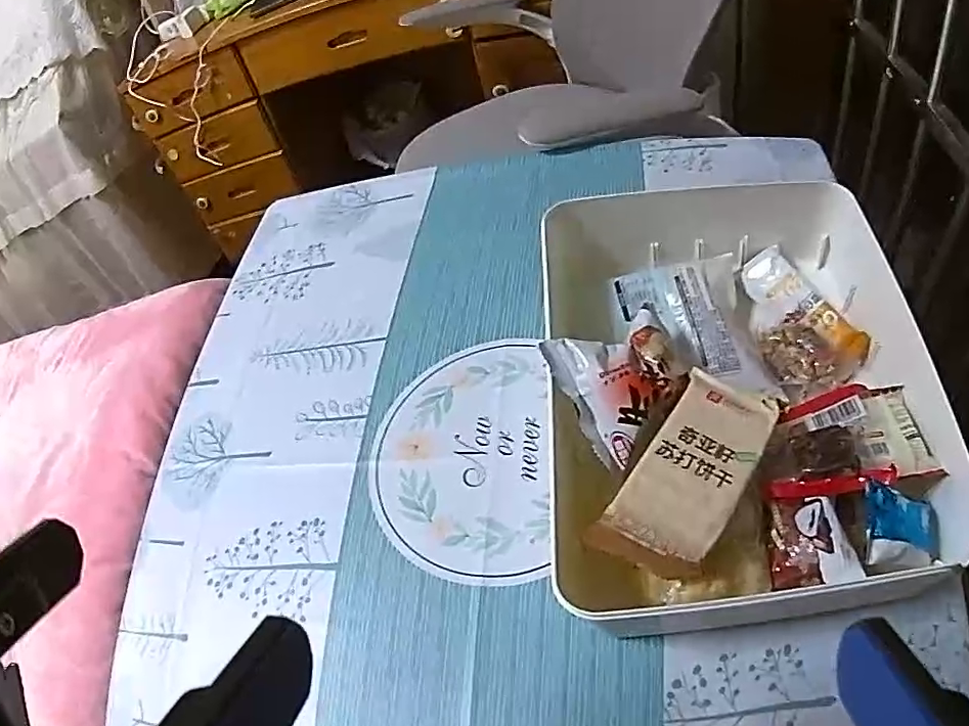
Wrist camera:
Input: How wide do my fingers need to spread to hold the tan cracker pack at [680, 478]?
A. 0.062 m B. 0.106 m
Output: A.
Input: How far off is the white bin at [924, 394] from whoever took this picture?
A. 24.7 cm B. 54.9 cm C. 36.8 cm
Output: C.
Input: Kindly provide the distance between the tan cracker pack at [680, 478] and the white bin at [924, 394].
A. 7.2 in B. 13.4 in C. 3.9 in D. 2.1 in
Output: A.
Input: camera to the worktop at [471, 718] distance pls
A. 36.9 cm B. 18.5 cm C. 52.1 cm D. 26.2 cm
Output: A.
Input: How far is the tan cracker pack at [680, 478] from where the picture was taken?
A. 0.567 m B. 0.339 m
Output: B.
